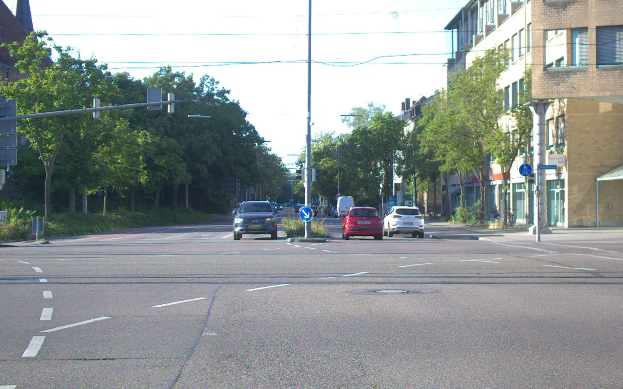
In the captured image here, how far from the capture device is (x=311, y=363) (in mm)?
9621

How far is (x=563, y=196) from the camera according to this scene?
2763 inches

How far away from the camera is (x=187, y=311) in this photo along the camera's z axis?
46.0 feet

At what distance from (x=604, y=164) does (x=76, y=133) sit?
36217 millimetres

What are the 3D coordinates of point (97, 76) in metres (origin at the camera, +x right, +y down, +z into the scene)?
(-13.09, -7.04, 68.69)

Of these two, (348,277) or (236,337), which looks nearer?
(236,337)

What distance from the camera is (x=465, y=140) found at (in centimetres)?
7836

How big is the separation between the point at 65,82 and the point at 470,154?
2765 cm

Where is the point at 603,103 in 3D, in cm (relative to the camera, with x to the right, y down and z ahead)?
(1754, -515, 6624)

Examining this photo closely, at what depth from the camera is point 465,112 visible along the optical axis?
7712cm

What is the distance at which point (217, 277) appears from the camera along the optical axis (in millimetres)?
20226

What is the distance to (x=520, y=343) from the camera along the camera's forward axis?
35.3 ft

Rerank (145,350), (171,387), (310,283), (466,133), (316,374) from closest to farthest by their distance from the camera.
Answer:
(171,387) → (316,374) → (145,350) → (310,283) → (466,133)

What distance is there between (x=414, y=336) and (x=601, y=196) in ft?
188

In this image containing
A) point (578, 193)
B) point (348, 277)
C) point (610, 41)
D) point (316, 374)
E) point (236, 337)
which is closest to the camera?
point (316, 374)

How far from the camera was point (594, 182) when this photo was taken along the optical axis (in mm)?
66230

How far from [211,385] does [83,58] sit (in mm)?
61613

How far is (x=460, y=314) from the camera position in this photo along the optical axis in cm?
1345

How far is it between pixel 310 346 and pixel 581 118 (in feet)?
191

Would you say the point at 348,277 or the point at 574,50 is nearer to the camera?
the point at 348,277

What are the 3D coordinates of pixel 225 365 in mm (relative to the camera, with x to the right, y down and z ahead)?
(-730, 1510, 9646)

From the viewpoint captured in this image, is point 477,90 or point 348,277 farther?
point 477,90

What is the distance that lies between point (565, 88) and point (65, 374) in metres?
49.9
